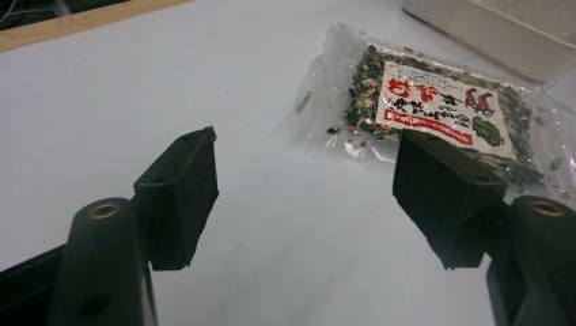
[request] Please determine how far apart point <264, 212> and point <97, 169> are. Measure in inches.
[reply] The Euclidean distance from point <264, 212> to point <97, 169> measures 5.0 in.
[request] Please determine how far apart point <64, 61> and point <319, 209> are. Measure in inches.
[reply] The Euclidean distance from point <64, 61> to point <319, 209> measures 10.9 in.
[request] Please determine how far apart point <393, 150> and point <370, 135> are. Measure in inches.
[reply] The Euclidean distance from point <393, 150> to point <370, 135> measures 0.9 in.
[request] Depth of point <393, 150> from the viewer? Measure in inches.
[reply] The z-distance from the camera to point <393, 150> is 9.5 in.
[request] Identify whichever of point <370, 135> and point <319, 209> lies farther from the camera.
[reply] Of the pair point <370, 135> and point <319, 209>, the one farther out is point <370, 135>.
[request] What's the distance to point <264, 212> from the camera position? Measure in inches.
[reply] Looking through the camera, point <264, 212> is about 8.2 in away.
